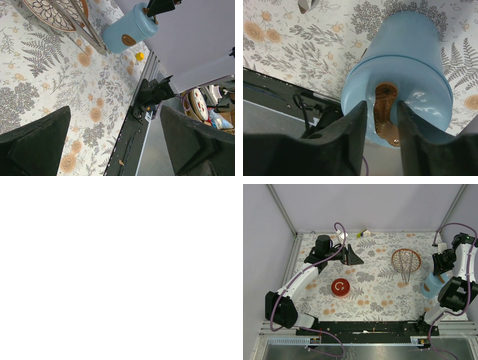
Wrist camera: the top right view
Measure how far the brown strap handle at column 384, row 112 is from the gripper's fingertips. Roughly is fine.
about 1 centimeter
